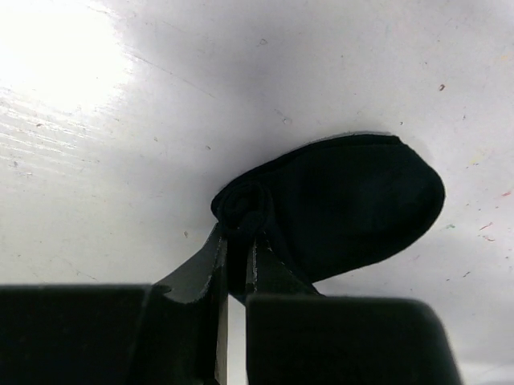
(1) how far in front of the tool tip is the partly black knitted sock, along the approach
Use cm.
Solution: 1.8 centimeters
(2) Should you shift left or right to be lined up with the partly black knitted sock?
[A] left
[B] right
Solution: B
